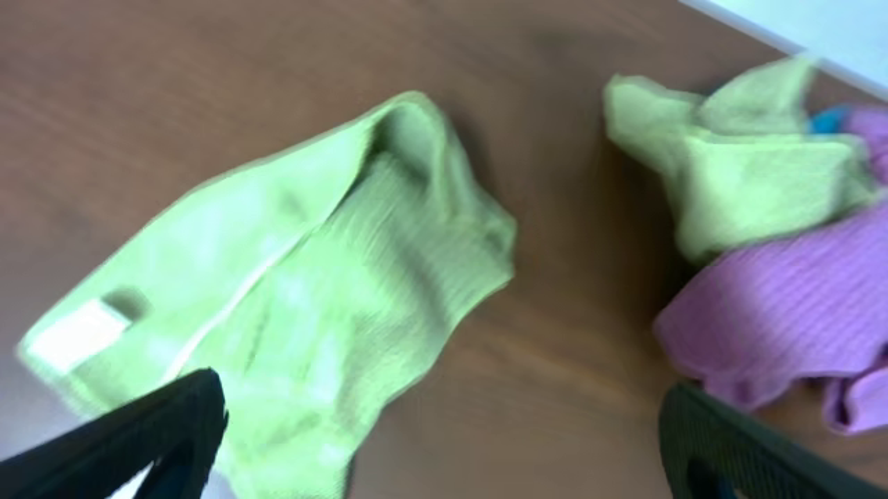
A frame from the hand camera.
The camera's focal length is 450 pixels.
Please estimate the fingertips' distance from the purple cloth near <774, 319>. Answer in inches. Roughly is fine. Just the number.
10
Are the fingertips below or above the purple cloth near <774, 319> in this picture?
below
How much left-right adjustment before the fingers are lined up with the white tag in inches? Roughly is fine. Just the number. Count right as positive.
-8
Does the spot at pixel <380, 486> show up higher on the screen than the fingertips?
no
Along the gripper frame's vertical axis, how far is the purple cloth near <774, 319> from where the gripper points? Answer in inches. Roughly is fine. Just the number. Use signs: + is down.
3
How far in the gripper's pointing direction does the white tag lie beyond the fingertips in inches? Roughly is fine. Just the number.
5
